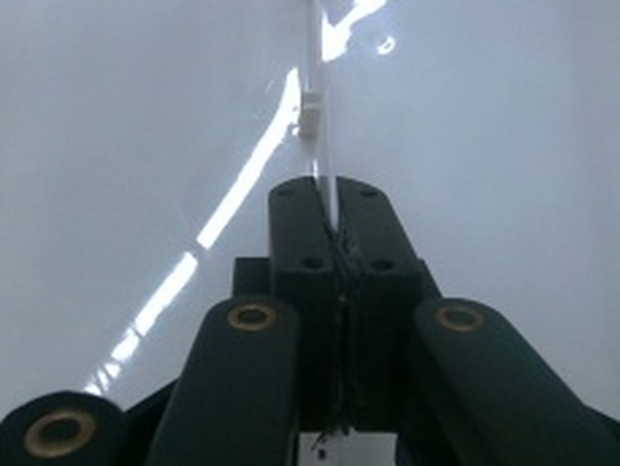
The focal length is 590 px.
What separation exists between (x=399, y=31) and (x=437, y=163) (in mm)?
40

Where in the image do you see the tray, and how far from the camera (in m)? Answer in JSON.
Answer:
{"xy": [47, 115], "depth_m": 0.158}

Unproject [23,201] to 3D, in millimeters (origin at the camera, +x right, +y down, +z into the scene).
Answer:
(-76, -8, 153)

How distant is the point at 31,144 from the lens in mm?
157

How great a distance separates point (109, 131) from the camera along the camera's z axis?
0.16 meters

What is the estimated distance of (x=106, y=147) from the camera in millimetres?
156

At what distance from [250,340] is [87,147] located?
0.10 metres

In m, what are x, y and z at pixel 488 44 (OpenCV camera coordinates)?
(0.049, -0.052, 0.165)

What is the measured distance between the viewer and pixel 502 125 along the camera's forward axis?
159mm

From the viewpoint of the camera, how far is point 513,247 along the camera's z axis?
0.15 m

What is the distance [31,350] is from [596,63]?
16.8cm

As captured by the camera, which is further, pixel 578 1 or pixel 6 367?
pixel 578 1

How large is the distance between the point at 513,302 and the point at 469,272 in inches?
0.50

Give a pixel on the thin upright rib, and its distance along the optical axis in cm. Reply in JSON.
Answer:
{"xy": [310, 101], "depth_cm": 15.9}

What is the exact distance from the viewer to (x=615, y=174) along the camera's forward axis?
0.16 meters

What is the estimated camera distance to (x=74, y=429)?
0.06 metres

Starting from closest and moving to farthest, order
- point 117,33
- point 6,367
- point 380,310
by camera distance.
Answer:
point 380,310
point 6,367
point 117,33

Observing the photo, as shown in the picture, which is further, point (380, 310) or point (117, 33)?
point (117, 33)

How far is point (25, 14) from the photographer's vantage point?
16.5 cm
